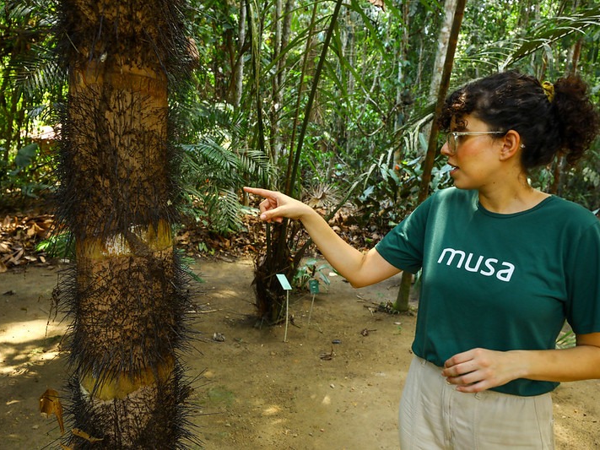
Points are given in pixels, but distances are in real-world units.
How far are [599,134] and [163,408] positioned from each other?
155 cm

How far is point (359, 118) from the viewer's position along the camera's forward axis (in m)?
10.6

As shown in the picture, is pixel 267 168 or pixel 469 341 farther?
pixel 267 168

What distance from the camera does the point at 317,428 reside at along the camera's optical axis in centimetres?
280

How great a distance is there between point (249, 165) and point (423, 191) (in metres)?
1.48

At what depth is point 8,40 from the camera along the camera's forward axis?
622 centimetres

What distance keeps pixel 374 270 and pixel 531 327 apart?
0.52m

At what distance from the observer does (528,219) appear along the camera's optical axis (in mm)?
1340

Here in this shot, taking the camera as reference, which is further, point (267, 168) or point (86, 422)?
point (267, 168)

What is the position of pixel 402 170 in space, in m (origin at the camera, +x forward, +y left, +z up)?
(6.41, -1.30, 0.70)

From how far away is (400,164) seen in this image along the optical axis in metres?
6.35

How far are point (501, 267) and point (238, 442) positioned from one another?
184 centimetres

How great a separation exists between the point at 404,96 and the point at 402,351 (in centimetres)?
751

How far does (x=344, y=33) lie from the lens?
40.3ft

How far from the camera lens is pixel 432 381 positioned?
57.6 inches

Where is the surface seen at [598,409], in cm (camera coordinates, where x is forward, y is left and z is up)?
(316, -187, -116)

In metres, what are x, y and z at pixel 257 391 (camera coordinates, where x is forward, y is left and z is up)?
(3.13, 0.26, -1.03)

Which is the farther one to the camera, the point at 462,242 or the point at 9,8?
the point at 9,8

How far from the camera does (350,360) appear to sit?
363 cm

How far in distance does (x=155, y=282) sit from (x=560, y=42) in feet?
18.5

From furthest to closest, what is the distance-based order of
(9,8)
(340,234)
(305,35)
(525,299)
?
(340,234) → (9,8) → (305,35) → (525,299)

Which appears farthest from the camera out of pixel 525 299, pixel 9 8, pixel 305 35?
pixel 9 8

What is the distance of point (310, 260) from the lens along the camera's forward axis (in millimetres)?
4546
